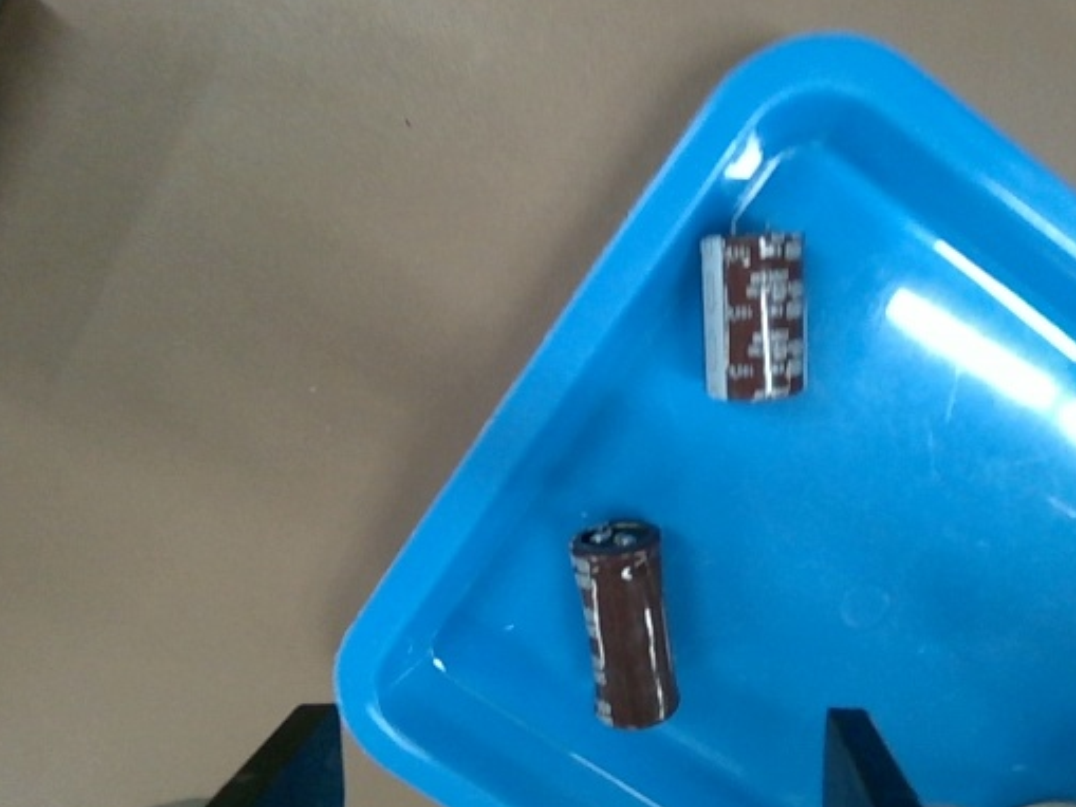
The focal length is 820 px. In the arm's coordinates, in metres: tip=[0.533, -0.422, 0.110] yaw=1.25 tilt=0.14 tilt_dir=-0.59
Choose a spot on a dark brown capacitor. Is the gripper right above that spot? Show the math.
Dark brown capacitor: pixel (616, 558)
Where the gripper would land: (611, 583)
Gap right in the picture ~ 0.003 m
Gap up in the picture ~ 0.008 m
Picture right, in the arm's axes = (cos(yaw), sin(yaw)) = (cos(1.25), sin(1.25)) = (0.315, 0.949)
Picture up, in the arm's axes = (-sin(yaw), cos(yaw)) = (-0.949, 0.315)
Move = gap right * picture right + gap up * picture up = 0.003 * (0.315, 0.949) + 0.008 * (-0.949, 0.315) = (-0.007, 0.005) m
Target = tip + move = (0.533, -0.422) + (-0.007, 0.005) = (0.526, -0.417) m
Distance to move = sqrt((-0.007)**2 + 0.005**2) = 0.009 m
Lined up (within 0.02 m)? 0.009 < 0.02, so yes
